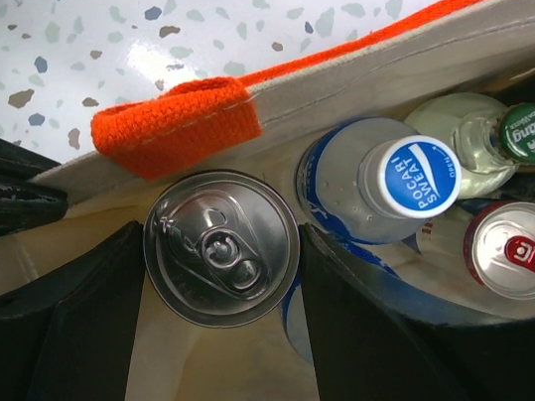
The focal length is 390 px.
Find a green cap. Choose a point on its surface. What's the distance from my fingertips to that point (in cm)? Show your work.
Where the fingertips would meet: at (221, 231), depth ≈ 14.9 cm
Green cap: at (520, 129), depth ≈ 17.4 cm
Ahead = object depth − fingertip depth = 17.4 − 14.9 = 2.5 cm
Right of the fingertips ≈ 13.4 cm
Down from the fingertips ≈ -4.3 cm
Distance = √(ahead² + right² + down²) = √(2.5² + 13.4² + (-4.3)²) = 14.3 cm
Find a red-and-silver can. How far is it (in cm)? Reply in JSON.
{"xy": [510, 258], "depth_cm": 20.6}
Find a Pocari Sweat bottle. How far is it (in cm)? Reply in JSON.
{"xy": [416, 177], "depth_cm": 13.8}
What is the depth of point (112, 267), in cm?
10.5
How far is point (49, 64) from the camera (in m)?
0.361
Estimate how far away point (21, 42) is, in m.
0.363
